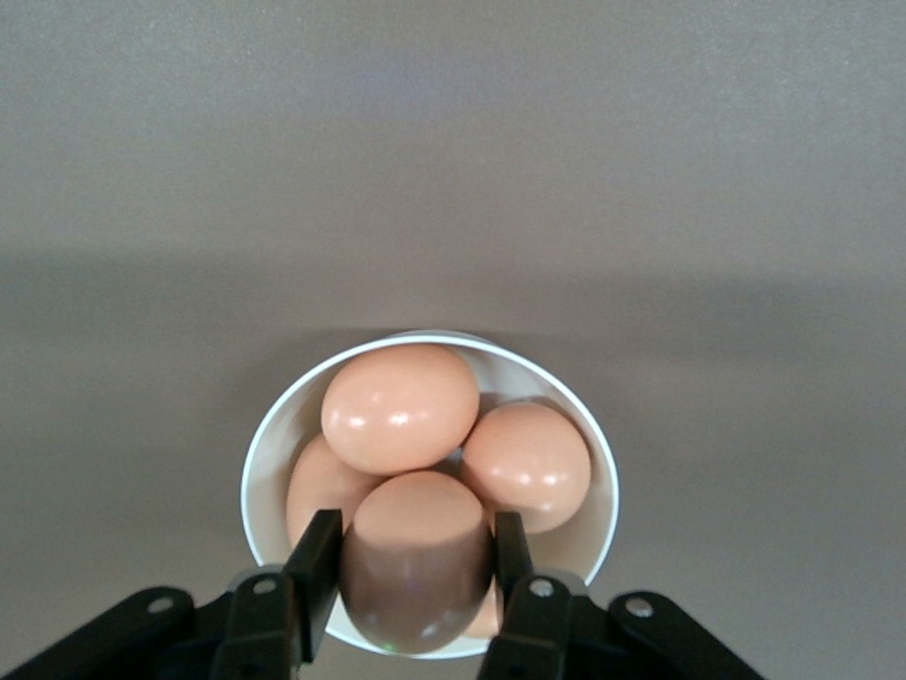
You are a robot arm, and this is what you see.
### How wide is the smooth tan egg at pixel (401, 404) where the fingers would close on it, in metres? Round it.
0.05 m

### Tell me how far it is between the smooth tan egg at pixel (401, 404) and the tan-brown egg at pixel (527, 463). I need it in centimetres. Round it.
4 cm

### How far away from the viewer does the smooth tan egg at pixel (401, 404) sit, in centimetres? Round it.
16 cm

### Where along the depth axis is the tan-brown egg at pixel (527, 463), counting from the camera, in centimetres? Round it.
16 cm

